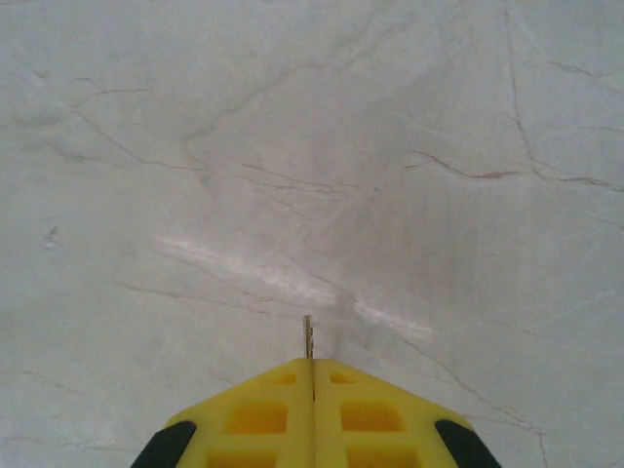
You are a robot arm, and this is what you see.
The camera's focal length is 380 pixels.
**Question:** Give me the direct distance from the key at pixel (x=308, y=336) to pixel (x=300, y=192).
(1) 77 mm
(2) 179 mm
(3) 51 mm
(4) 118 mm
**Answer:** (3)

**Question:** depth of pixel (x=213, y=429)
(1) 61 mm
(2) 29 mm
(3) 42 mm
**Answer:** (1)

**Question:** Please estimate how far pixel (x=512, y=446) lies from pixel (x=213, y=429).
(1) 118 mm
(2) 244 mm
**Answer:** (1)

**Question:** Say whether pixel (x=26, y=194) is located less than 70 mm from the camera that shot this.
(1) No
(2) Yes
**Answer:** (1)

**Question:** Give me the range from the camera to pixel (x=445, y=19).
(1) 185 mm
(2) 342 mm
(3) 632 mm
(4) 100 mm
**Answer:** (4)

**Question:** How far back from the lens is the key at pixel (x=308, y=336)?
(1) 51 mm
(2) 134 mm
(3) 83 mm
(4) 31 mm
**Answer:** (2)

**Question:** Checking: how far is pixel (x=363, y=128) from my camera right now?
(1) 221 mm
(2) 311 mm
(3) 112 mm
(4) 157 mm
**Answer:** (3)

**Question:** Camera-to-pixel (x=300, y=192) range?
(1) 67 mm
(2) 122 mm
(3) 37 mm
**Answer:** (2)

